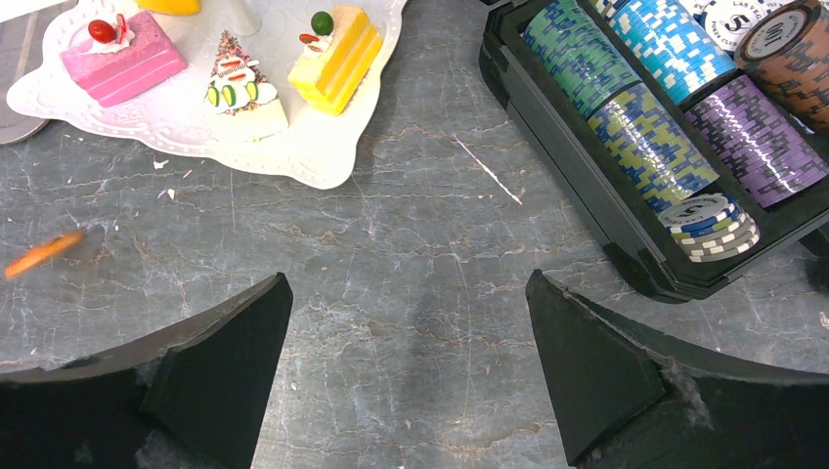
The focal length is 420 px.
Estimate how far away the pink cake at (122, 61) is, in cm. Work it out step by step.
Actual size ≈ 6.5 cm
Edge pixels: (78, 84), (168, 38)
Size in pixels = √((168 - 78)² + (84 - 38)²) = 101 px
Depth = focal length × actual size / size in pixels = 420 × 6.5 / 101 = 27.0 cm
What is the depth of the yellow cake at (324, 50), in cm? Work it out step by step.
Actual size ≈ 4.7 cm
Edge pixels: (300, 36), (365, 75)
Size in pixels = √((365 - 300)² + (75 - 36)²) = 76 px
Depth = focal length × actual size / size in pixels = 420 × 4.7 / 76 = 26.0 cm
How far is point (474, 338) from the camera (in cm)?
26.3
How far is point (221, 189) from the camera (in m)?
0.293
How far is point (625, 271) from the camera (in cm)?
25.9
